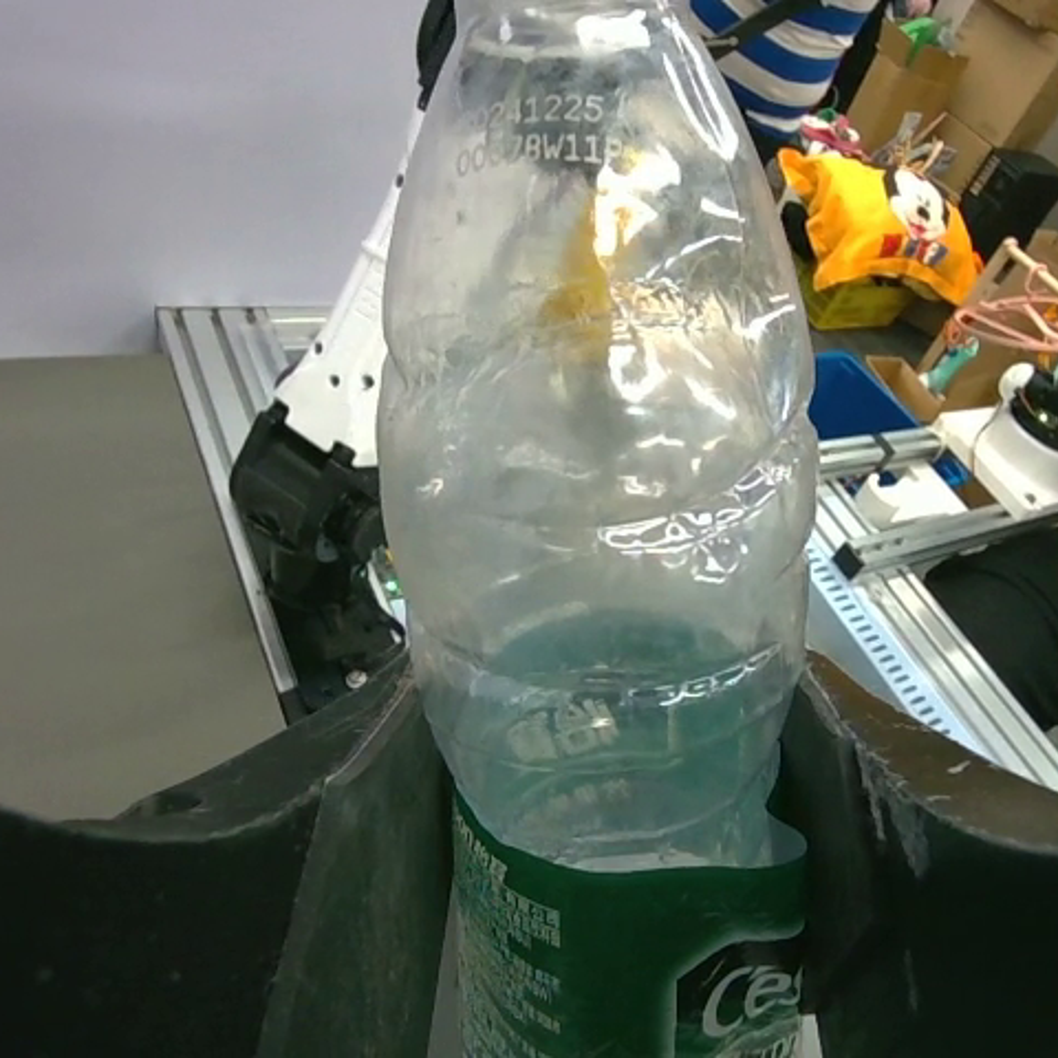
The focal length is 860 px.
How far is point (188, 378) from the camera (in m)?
0.695
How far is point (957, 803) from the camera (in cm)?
7.3
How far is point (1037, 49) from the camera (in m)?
3.249
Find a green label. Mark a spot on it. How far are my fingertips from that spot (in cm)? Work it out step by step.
Where the fingertips would meet: at (614, 641), depth ~ 14.9 cm
Green label: at (585, 964), depth ~ 10.0 cm
Forward = object depth - fingertip depth = 10.0 - 14.9 = -4.9 cm
Right of the fingertips ~ -0.4 cm
Down from the fingertips ~ 3.2 cm
Straight-line distance = sqrt(forward**2 + right**2 + down**2) = sqrt((-4.9)**2 + (-0.4)**2 + 3.2**2) = 5.9 cm
